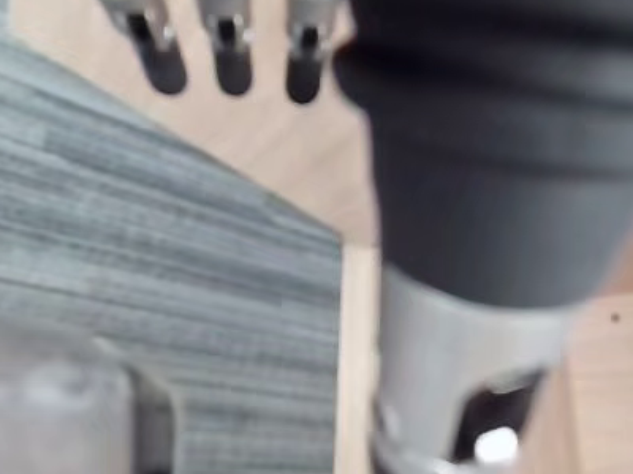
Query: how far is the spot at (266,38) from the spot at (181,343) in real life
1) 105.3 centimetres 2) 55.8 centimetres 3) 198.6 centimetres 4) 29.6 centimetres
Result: 4
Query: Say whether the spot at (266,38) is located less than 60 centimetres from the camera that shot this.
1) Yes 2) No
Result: 1
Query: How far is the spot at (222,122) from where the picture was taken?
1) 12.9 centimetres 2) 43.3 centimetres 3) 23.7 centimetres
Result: 2
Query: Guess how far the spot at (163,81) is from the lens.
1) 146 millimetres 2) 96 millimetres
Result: 1
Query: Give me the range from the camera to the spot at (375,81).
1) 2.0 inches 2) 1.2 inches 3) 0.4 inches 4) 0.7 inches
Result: 1
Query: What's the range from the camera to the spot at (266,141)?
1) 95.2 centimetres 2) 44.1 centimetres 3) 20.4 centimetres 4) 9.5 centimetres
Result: 2
